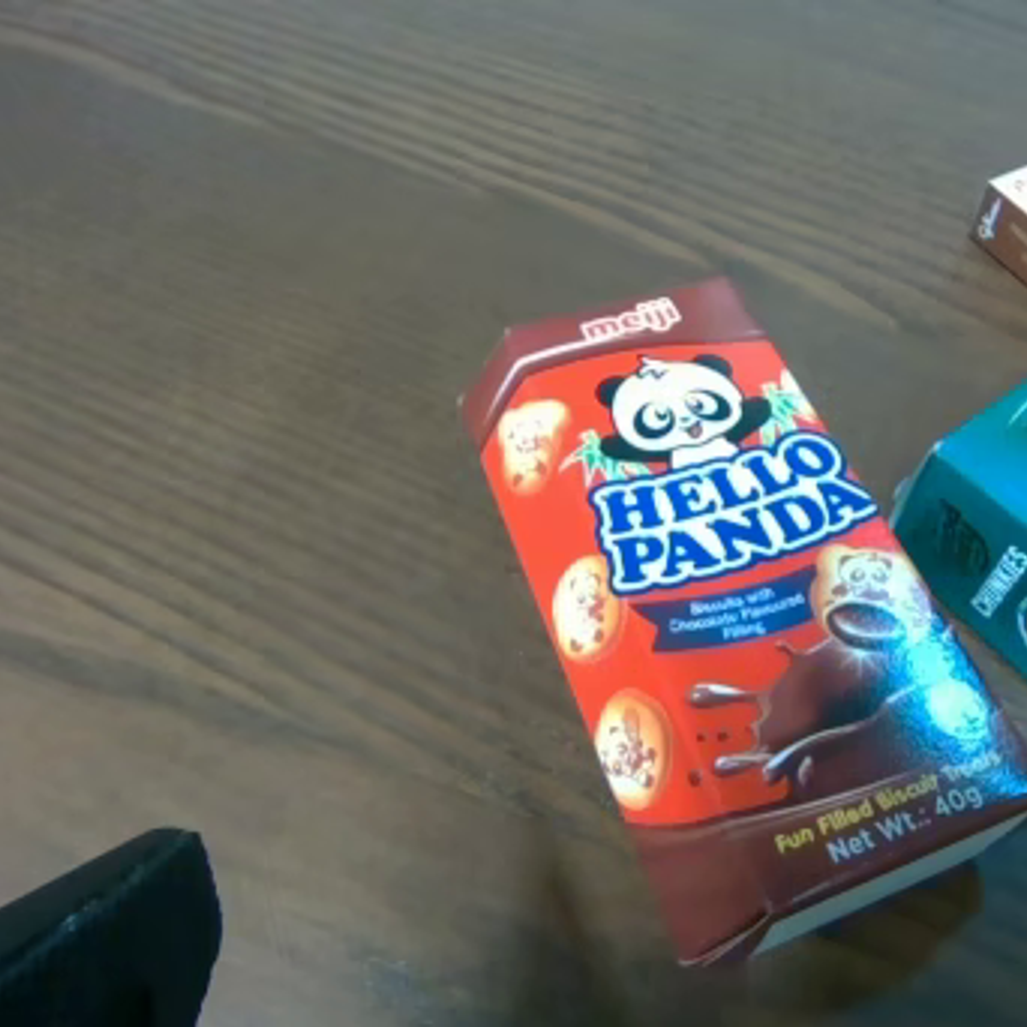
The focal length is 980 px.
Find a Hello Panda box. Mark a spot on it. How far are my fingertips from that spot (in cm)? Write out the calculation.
Where the fingertips would meet: pixel (645, 886), depth ~ 9.5 cm
Hello Panda box: pixel (812, 755), depth ~ 17.2 cm
Ahead = object depth - fingertip depth = 17.2 - 9.5 = 7.7 cm
Right of the fingertips ~ 2.9 cm
Down from the fingertips ~ 0.4 cm
Total distance = sqrt(ahead**2 + right**2 + down**2) = sqrt(7.7**2 + 2.9**2 + 0.4**2) = 8.2 cm
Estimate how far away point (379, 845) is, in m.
0.195
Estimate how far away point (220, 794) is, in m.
0.198
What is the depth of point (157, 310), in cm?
27.3
